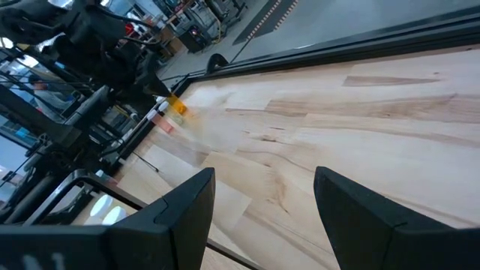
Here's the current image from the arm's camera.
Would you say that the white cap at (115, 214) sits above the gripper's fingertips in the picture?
No.
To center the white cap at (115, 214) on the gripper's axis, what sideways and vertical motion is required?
Left 15.0 centimetres; down 11.9 centimetres.
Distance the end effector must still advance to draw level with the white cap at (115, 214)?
12.4 centimetres.
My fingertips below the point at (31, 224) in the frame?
No.
